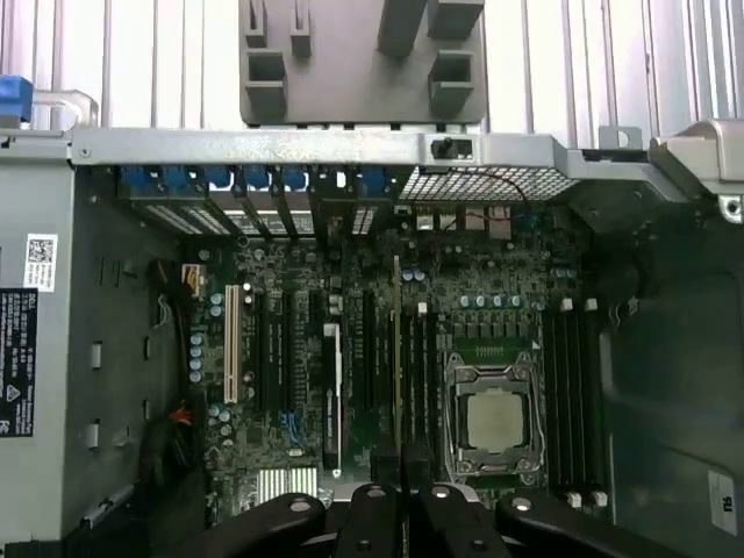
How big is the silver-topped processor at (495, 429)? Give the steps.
Physical span ≈ 4.8 cm
Edge pixels: (495, 388), (495, 452)
Span in the image = 452 - 388 = 64 px
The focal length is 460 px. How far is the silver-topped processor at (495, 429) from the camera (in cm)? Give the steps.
Distance = focal length · physical span / span in the image = 460 · 4.8 / 64 = 34.5 cm
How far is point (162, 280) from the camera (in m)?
0.286
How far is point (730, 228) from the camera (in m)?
0.238
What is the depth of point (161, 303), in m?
0.301
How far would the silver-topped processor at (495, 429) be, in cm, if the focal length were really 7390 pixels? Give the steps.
Distance = focal length · physical span / span in the image = 7390 · 4.8 / 64 = 554.2 cm
